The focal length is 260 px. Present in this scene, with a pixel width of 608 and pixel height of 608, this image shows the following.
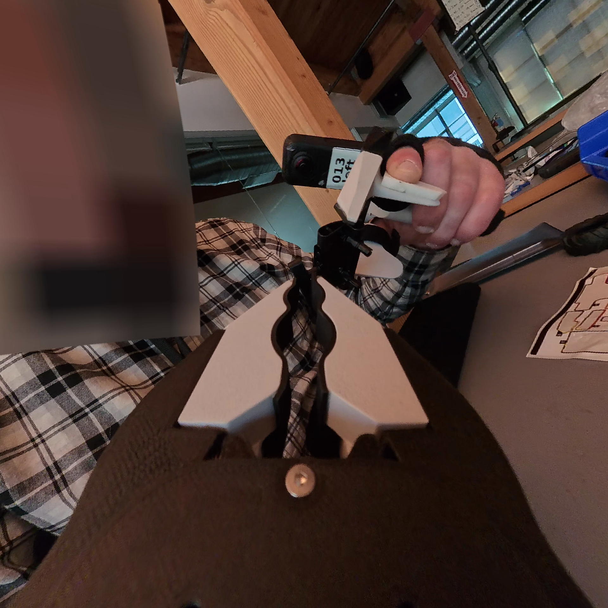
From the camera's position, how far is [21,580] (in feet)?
0.561

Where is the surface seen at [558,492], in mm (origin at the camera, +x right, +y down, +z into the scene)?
(130, 96, 131)

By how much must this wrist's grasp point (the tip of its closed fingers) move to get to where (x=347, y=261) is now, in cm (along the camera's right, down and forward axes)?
(2.6, -1.1, 0.2)

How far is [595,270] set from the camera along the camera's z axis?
258 mm

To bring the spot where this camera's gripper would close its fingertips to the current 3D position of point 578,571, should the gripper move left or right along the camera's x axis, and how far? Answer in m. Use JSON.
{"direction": "right", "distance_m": 0.113}

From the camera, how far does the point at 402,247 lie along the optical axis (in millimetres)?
303

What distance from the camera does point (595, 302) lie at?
0.731 feet

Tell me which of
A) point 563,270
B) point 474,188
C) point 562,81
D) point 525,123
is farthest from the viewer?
point 562,81

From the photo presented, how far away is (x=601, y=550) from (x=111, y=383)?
0.329 meters

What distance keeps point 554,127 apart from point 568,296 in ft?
5.115

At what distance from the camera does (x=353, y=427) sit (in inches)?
2.70

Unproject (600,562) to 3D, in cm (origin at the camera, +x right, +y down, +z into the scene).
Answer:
(12.1, 10.5, 10.4)

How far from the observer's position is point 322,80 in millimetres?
3865

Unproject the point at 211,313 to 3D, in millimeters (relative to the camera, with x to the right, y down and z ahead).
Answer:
(-116, 11, 318)

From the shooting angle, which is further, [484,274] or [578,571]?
[484,274]

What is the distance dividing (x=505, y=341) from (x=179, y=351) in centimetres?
33.6

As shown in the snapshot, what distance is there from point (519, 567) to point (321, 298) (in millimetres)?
91

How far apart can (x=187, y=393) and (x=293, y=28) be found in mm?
4442

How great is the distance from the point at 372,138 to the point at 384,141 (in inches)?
0.46

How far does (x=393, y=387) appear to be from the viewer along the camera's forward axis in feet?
0.238

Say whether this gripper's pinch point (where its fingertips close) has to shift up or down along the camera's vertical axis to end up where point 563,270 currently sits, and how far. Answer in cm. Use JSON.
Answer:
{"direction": "up", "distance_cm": 2.4}

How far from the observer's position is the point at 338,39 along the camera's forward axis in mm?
3629

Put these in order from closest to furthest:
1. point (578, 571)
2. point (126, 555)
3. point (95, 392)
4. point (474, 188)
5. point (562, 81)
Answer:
point (126, 555)
point (578, 571)
point (474, 188)
point (95, 392)
point (562, 81)

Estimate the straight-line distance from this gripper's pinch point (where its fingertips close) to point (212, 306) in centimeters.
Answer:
20.8

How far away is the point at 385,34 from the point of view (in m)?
4.028

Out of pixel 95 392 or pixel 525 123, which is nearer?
pixel 95 392

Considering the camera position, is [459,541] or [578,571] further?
[578,571]
